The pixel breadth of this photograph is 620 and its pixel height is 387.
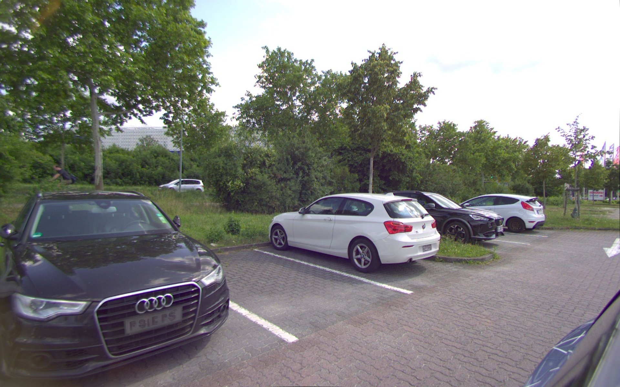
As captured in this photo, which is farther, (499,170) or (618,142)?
(618,142)

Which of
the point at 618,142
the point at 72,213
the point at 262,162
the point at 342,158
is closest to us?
the point at 72,213

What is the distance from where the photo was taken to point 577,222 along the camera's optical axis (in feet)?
45.5

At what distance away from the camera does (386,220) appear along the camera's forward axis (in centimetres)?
577

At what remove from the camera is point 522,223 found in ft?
40.2

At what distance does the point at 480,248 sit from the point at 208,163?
11457 millimetres

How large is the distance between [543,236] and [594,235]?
6.90 ft

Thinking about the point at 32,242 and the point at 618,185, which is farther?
the point at 618,185

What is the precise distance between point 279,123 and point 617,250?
20572mm

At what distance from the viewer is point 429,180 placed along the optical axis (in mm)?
26002

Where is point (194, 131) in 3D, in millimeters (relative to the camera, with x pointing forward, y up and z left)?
(40495, 7122, 14109)

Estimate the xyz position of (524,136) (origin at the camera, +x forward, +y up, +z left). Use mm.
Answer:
(66197, 10603, -45184)

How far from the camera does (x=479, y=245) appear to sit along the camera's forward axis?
8.06 m

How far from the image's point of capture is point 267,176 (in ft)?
47.2

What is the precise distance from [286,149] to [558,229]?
41.1ft

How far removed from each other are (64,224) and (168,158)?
5460 centimetres

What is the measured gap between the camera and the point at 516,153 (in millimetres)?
55580

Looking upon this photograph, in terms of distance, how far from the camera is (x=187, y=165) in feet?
174

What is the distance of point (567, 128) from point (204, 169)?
17.3 m

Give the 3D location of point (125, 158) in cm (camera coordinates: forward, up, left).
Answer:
(4653, 439, 2616)

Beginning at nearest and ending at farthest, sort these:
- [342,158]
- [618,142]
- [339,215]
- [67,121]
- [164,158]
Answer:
[339,215] < [342,158] < [67,121] < [164,158] < [618,142]

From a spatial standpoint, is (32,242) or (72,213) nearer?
(32,242)

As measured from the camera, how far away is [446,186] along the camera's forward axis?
2752 cm
